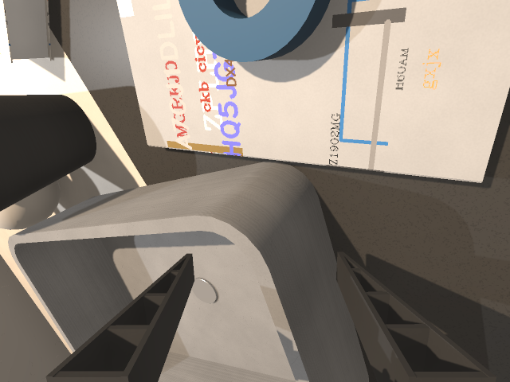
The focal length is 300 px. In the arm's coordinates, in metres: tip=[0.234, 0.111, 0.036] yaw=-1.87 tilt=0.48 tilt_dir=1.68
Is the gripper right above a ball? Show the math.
Ball: at (31, 208)
Where the gripper would land: (291, 228)
Gap right in the image ≈ -0.225 m
Gap up in the image ≈ -0.017 m (measured in the arm's xy plane; from this camera angle, the point appears above the landing spot)
Image right, in the arm's axes = (cos(yaw), sin(yaw)) = (cos(-1.87), sin(-1.87)) = (-0.295, -0.956)
Image up, in the arm's axes = (-sin(yaw), cos(yaw)) = (0.956, -0.295)
Move = gap right * image right + gap up * image up = -0.225 * (-0.295, -0.956) + (-0.017) * (0.956, -0.295) = (0.050, 0.220) m
Target = tip + move = (0.234, 0.111) + (0.050, 0.220) = (0.284, 0.331) m
Distance to move = sqrt(0.050^2 + 0.220^2) = 0.226 m
Lined up (within 0.02 m)? 0.226 >= 0.02, so no
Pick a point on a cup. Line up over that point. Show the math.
Cup: at (41, 143)
Where the gripper would land: (291, 228)
Gap right in the image ≈ -0.168 m
Gap up in the image ≈ 0.049 m
Image right, in the arm's axes = (cos(yaw), sin(yaw)) = (cos(-1.87), sin(-1.87)) = (-0.295, -0.956)
Image up, in the arm's axes = (-sin(yaw), cos(yaw)) = (0.956, -0.295)
Move = gap right * image right + gap up * image up = -0.168 * (-0.295, -0.956) + 0.049 * (0.956, -0.295) = (0.096, 0.146) m
Target = tip + move = (0.234, 0.111) + (0.096, 0.146) = (0.330, 0.257) m
Distance to move = sqrt(0.096^2 + 0.146^2) = 0.175 m
Lined up before moving (within 0.02 m)? 0.175 >= 0.02, so no
